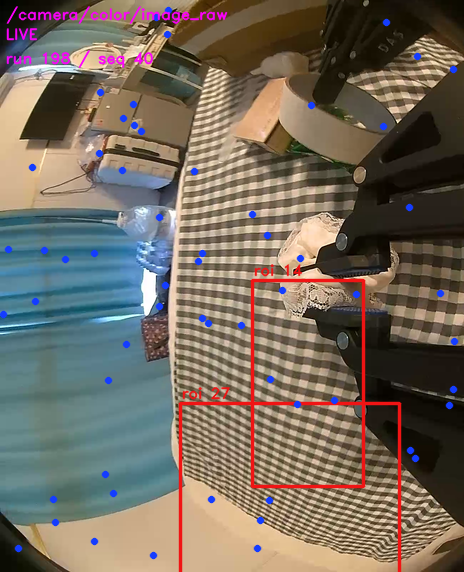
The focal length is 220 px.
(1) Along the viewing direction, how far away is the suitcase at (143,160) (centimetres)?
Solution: About 117 cm.
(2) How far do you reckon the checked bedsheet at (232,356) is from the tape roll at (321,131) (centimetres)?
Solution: About 27 cm.
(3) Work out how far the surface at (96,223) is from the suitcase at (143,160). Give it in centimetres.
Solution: About 66 cm.
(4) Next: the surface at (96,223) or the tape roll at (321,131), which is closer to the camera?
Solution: The tape roll at (321,131).
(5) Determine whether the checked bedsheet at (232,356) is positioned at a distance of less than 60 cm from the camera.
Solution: Yes.
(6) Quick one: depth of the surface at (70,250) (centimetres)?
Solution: About 132 cm.
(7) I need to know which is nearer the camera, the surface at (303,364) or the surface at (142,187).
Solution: The surface at (303,364).
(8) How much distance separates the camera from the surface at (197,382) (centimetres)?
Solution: About 34 cm.
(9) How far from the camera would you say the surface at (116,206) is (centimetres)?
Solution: About 147 cm.
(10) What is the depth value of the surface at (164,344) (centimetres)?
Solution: About 142 cm.
